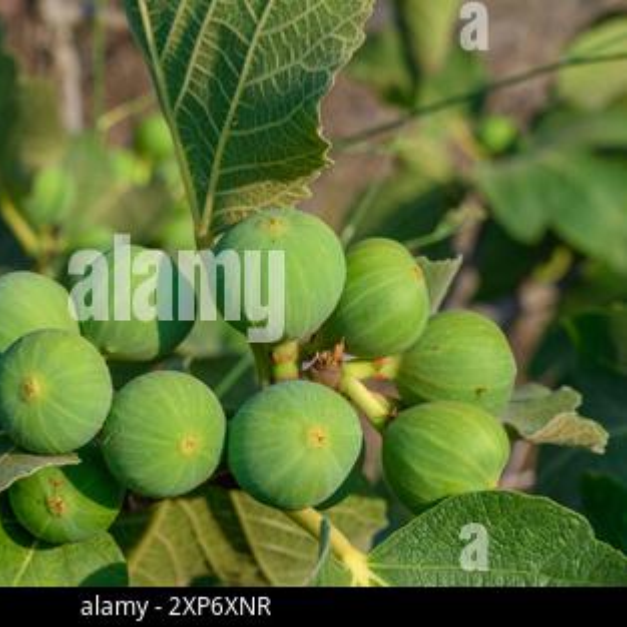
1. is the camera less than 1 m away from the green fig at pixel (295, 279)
yes
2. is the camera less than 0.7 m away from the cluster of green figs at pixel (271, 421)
yes
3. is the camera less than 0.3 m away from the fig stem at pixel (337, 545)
no
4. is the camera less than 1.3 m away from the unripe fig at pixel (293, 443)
yes
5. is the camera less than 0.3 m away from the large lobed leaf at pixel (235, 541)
no
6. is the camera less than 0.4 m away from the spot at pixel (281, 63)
no
